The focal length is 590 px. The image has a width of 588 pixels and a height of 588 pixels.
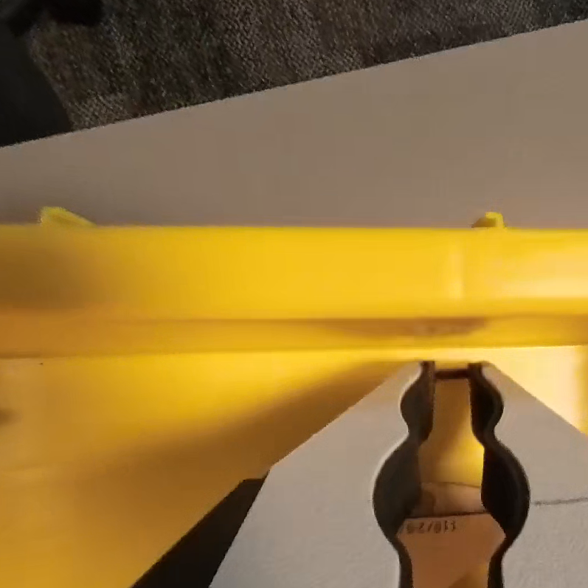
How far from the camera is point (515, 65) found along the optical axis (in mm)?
160

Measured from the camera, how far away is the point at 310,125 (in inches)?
6.45

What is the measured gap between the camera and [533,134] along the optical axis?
15.7cm

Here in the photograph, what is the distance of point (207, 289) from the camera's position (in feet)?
0.363

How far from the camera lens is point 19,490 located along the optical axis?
15.6cm

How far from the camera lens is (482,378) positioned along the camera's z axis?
0.381 ft

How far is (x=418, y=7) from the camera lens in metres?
0.866
